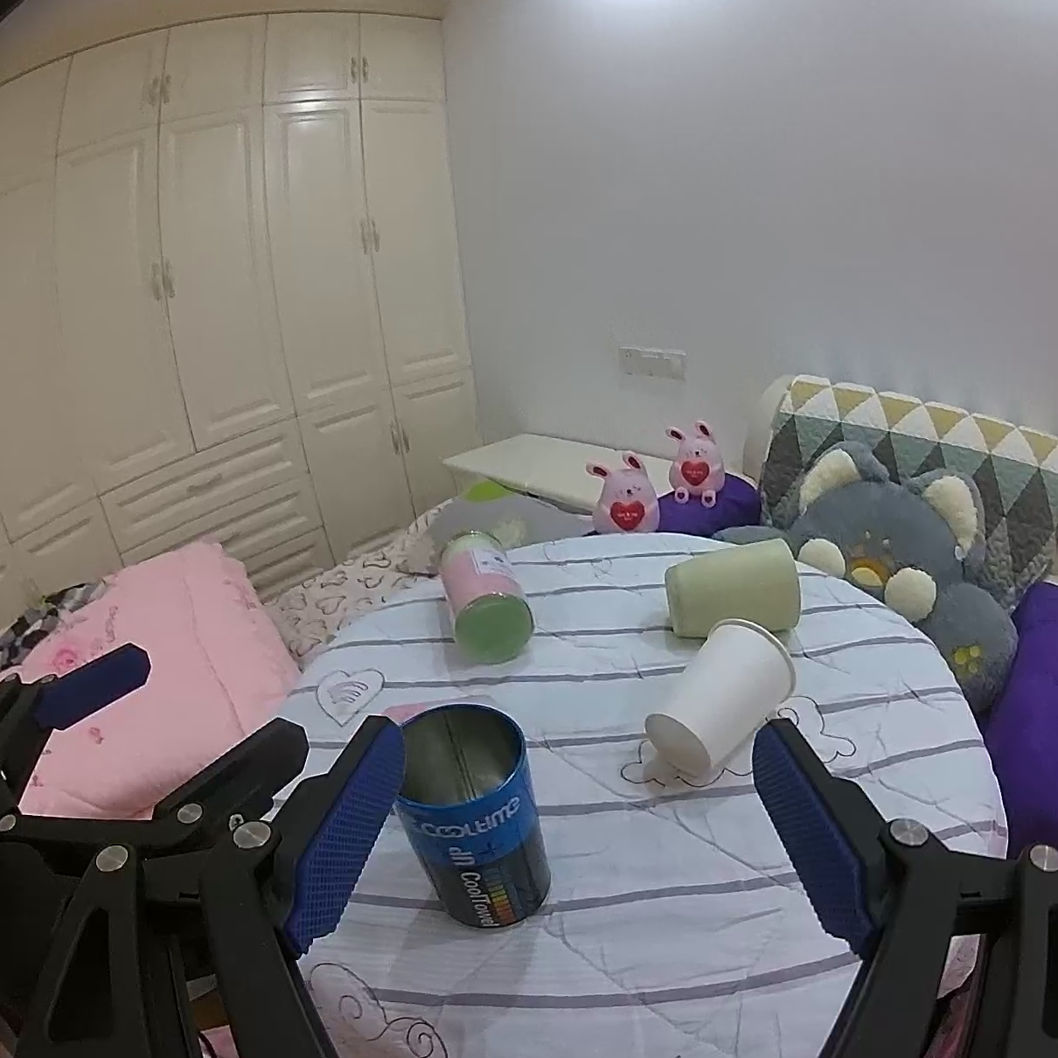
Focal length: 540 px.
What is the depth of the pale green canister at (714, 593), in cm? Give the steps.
Actual size ≈ 10.8 cm
Endpoints: (667, 598), (799, 585)
Apparent size = sqrt((799 - 667)^2 + (598 - 585)^2) = 133 px
Depth = focal length * actual size / apparent size = 540 * 10.8 / 133 = 43.8 cm
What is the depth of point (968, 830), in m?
0.242
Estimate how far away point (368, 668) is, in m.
0.438
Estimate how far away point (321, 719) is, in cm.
38.5
